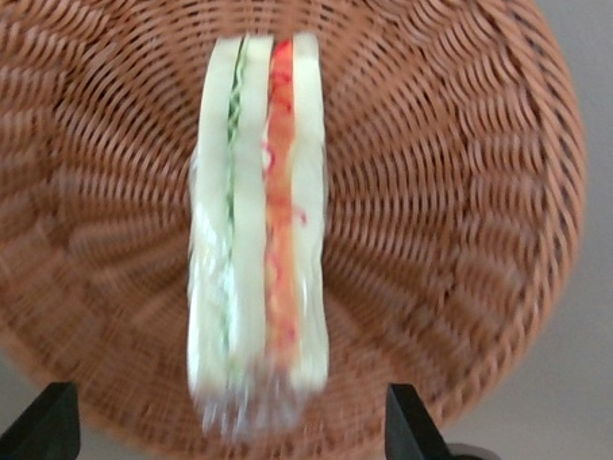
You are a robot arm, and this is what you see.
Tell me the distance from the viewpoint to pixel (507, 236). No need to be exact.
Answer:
259 mm
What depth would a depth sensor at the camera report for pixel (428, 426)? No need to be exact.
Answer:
124 mm
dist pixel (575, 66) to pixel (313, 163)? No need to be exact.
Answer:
159 mm
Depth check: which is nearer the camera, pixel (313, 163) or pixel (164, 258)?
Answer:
pixel (313, 163)
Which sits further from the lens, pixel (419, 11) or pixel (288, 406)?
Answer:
pixel (419, 11)
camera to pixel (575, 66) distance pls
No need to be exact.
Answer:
266 mm
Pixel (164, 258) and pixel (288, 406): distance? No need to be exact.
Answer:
134 mm
